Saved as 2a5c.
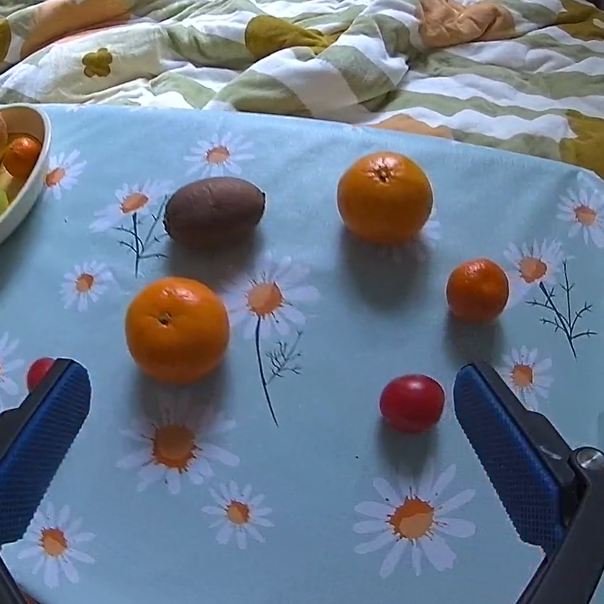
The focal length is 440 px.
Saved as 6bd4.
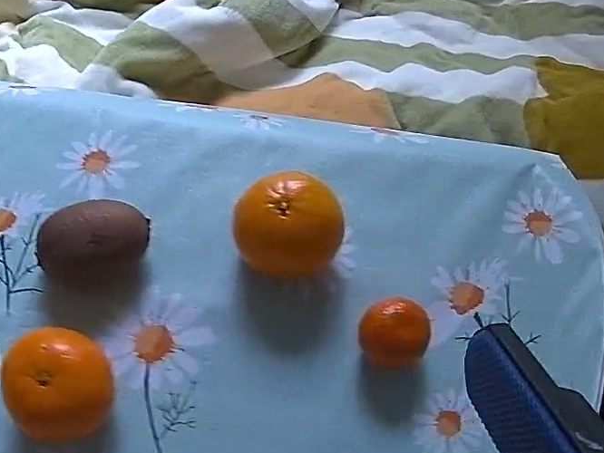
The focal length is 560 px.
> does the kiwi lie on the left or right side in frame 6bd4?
left
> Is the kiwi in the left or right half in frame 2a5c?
left
